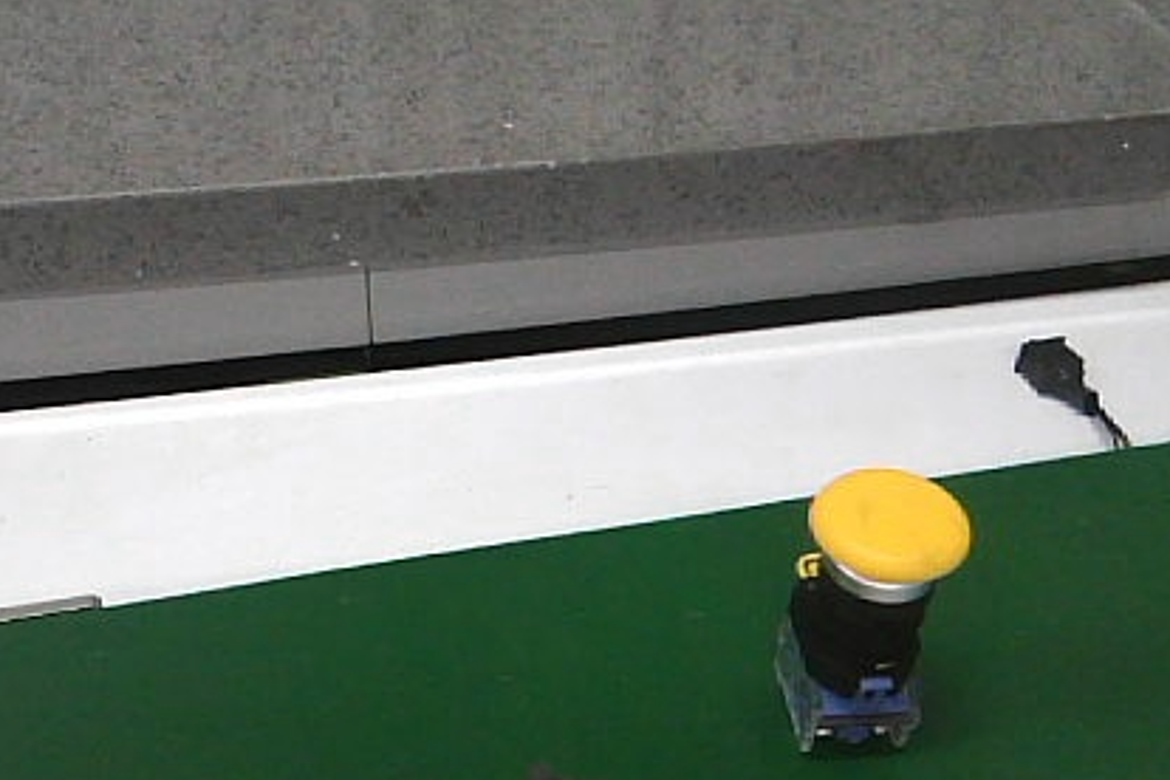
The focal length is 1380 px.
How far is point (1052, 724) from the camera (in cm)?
38.3
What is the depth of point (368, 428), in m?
0.574
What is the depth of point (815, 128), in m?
0.563
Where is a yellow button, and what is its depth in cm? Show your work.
Pixel: (885, 521)
Edge pixels: (812, 527), (970, 527)
Size in pixels = 970 - 812 = 158 px
Physical size ~ 3.6 cm
Distance = focal length * physical size / size in pixels = 1380 * 3.6 / 158 = 31.4 cm
